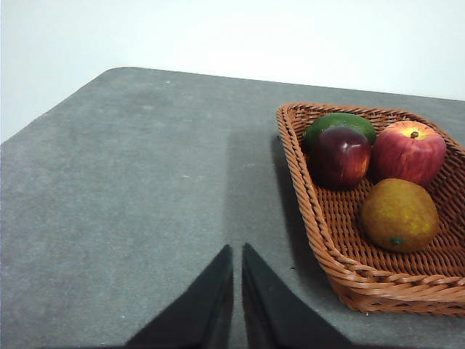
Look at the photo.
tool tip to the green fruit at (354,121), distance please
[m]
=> approximately 0.313m
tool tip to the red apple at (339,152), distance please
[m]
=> approximately 0.241m
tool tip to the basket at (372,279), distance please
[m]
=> approximately 0.113m
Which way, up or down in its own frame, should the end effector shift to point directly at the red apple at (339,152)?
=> down
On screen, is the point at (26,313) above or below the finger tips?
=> below
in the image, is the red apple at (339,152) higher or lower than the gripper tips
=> higher
